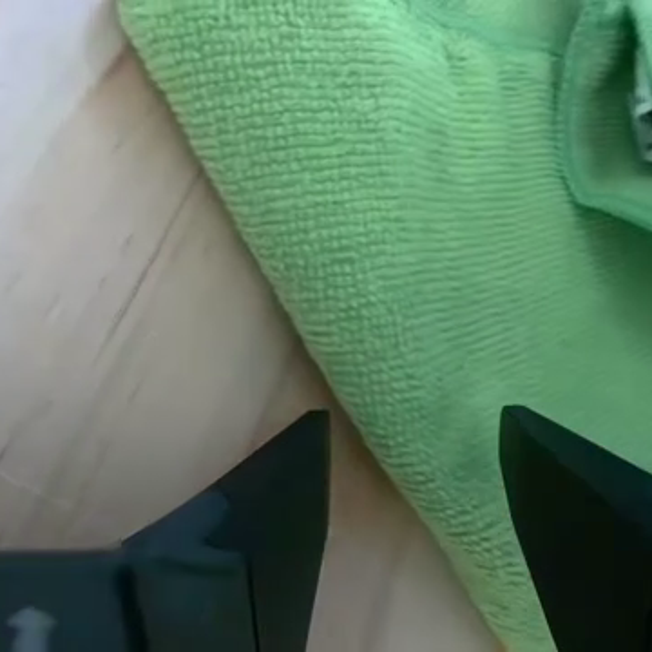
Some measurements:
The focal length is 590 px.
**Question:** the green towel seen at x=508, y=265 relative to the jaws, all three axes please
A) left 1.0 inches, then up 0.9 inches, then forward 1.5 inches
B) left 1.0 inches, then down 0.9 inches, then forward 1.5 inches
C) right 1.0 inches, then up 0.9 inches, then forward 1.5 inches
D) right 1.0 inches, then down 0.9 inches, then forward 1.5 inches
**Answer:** C)

